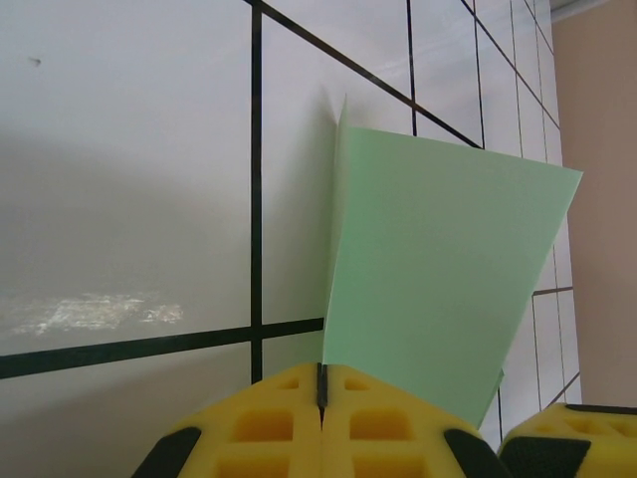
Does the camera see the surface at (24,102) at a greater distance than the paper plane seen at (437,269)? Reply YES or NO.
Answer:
NO
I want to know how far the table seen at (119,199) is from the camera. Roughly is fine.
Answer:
0.09m
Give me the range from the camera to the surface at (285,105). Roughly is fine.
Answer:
0.13m
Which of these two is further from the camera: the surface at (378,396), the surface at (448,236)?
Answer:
The surface at (448,236)
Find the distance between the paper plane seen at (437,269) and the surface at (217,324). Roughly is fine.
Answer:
0.06m
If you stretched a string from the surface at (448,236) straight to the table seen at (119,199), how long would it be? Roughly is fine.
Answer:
0.09m
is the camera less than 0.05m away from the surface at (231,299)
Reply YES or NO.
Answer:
NO
